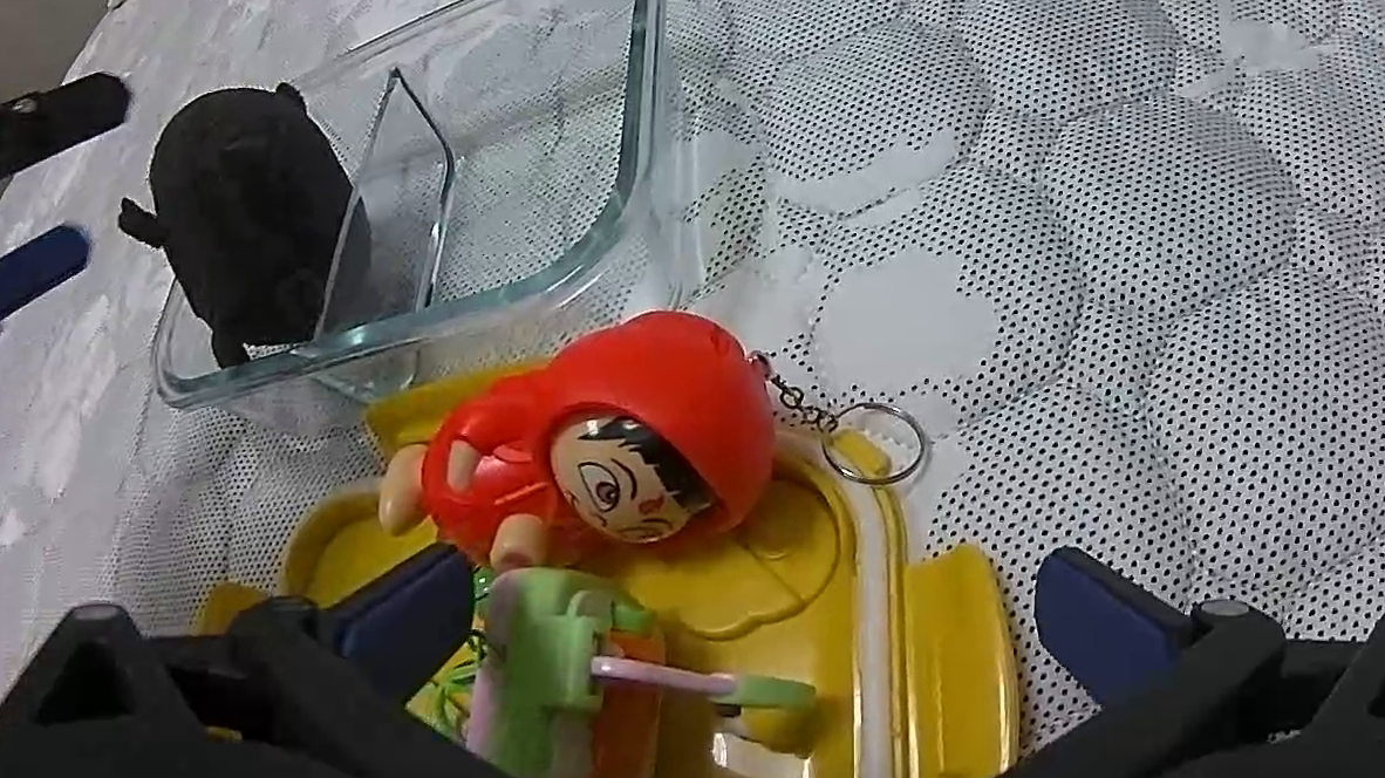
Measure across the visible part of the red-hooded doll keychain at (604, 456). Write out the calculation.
Actual size ≈ 4.2 cm
Edge pixels: (555, 358), (647, 541)
Size in pixels = √((647 - 555)² + (541 - 358)²) = 205 px
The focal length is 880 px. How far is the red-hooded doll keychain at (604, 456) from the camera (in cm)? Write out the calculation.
Distance = focal length · actual size / size in pixels = 880 · 4.2 / 205 = 18.0 cm
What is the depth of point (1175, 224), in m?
0.202
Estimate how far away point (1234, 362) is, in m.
0.180
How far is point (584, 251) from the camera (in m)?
0.194
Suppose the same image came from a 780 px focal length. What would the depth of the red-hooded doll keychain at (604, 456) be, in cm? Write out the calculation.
Distance = focal length · actual size / size in pixels = 780 · 4.2 / 205 = 16.0 cm
